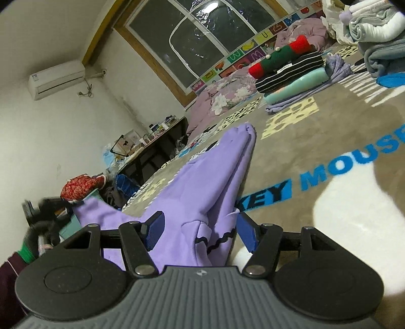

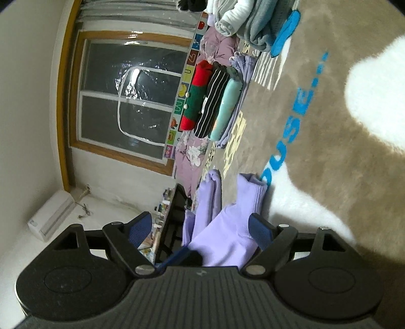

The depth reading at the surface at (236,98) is 45.9 cm.
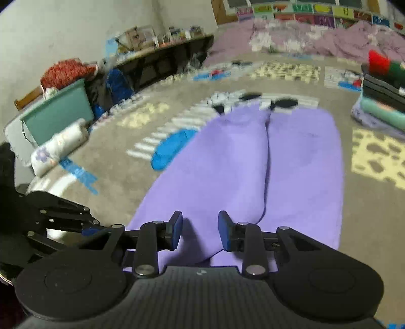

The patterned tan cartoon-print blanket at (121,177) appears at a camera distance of 31.0 cm.
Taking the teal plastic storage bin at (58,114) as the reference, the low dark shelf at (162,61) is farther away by 101.1 cm.
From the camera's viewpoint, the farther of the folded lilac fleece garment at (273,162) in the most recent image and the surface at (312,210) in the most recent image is the folded lilac fleece garment at (273,162) in the most recent image.
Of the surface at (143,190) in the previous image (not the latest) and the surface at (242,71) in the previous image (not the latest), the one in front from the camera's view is the surface at (242,71) in the previous image (not the latest).
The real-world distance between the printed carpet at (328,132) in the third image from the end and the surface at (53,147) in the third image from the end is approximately 226.0 cm.
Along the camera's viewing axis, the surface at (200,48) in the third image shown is 174.0 cm out.
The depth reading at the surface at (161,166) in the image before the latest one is 230.2 cm.
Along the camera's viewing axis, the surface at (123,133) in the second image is 212.8 cm out.
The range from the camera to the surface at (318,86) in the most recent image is 44.2 cm.
